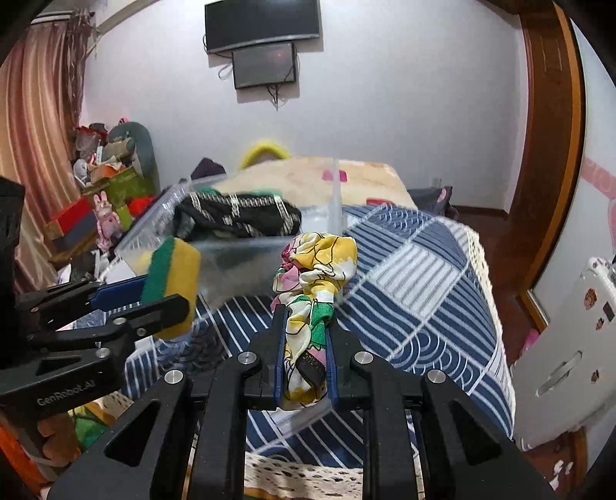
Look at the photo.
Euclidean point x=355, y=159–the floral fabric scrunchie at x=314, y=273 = 162 centimeters
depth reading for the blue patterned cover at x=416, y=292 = 20 centimeters
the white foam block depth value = not in view
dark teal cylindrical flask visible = no
